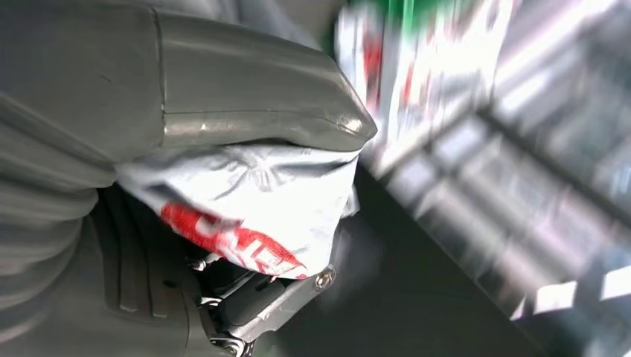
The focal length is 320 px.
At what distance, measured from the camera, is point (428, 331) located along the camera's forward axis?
0.209 meters

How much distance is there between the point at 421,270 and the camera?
22.7cm

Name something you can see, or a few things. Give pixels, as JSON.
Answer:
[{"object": "parcel", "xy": [252, 201]}]

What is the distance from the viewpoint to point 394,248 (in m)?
0.239

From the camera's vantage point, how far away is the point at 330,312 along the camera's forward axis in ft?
0.745

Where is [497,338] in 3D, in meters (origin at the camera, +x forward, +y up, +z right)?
(0.199, -0.099, 0.114)

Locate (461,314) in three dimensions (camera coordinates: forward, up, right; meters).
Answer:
(0.209, -0.088, 0.096)

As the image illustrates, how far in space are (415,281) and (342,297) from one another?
0.172 ft

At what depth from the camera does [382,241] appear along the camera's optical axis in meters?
0.243

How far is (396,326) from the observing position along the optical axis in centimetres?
21.4

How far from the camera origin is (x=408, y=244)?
0.238m

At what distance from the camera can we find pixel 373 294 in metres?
0.227
